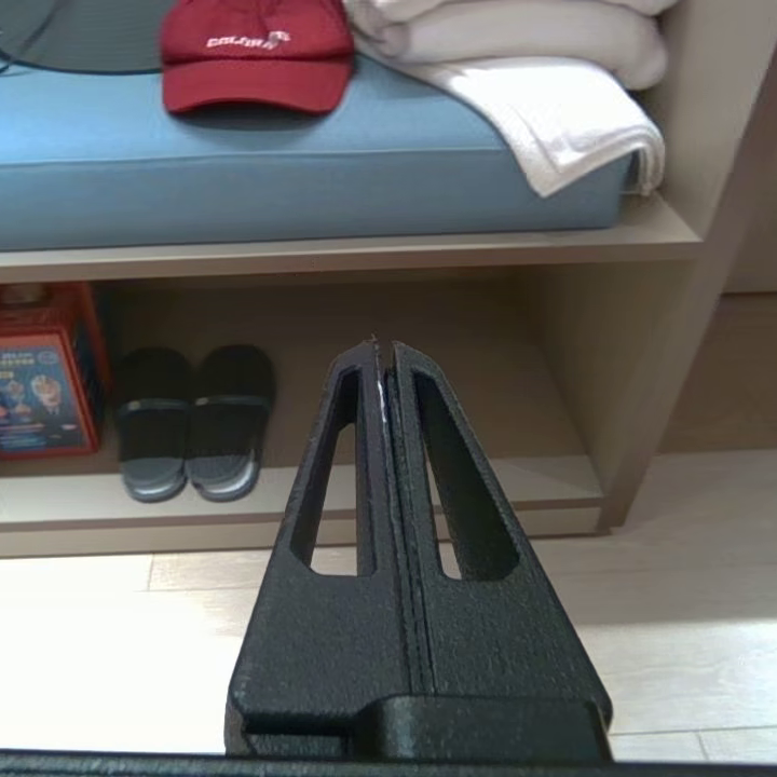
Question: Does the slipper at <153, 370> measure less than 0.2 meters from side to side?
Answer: yes

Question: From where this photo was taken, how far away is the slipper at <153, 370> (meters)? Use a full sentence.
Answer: The slipper at <153, 370> is at a depth of 0.999 meters.

